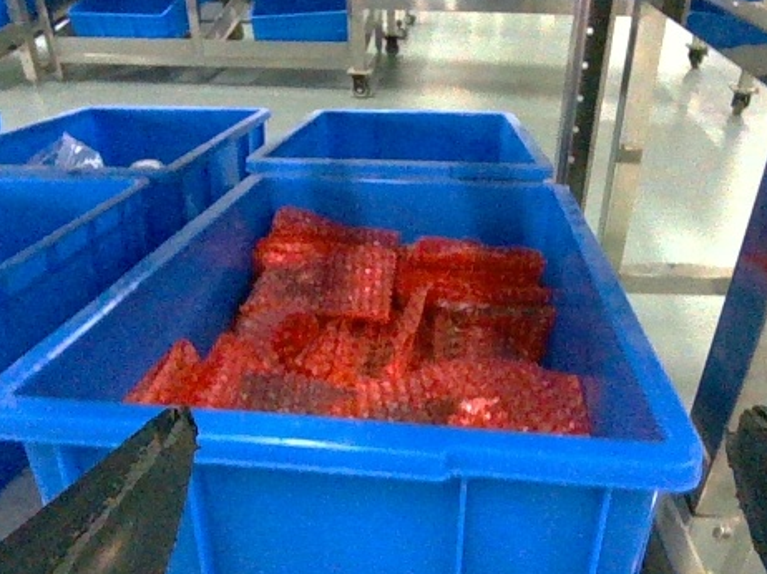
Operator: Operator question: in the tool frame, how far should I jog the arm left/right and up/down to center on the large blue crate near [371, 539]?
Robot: Left 0.025 meters and down 0.206 meters.
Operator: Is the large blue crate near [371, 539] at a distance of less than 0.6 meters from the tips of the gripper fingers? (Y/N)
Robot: Y.
